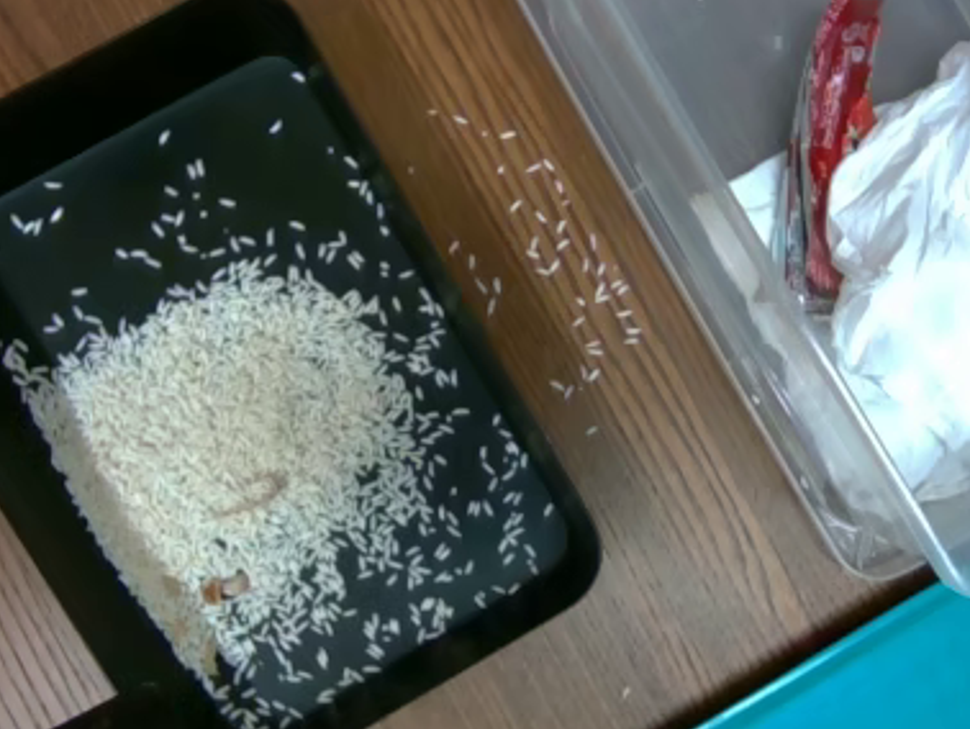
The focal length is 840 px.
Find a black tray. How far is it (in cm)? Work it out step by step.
Position in the image: (39, 139)
Edge pixels: (37, 82), (405, 703)
Apparent size = sqrt((405 - 37)**2 + (703 - 82)**2) = 722 px
Physical size ~ 28.7 cm
Depth = focal length * physical size / apparent size = 840 * 28.7 / 722 = 33.4 cm
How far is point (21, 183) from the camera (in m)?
0.336
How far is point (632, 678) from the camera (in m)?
0.364
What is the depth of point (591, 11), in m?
0.344
